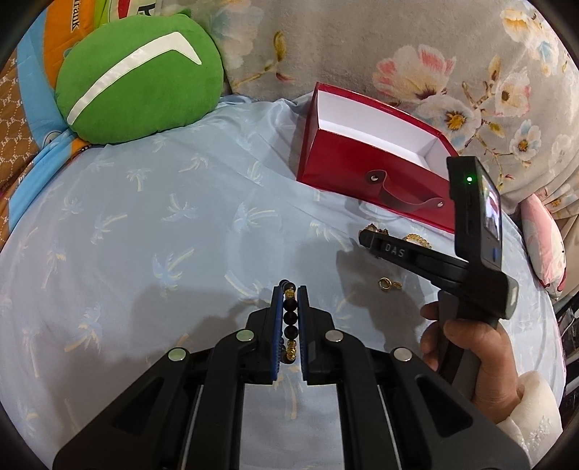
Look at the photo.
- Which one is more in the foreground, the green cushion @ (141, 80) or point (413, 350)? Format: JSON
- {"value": "point (413, 350)"}
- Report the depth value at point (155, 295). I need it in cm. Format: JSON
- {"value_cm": 16.0}
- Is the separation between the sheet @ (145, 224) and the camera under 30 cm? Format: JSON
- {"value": true}
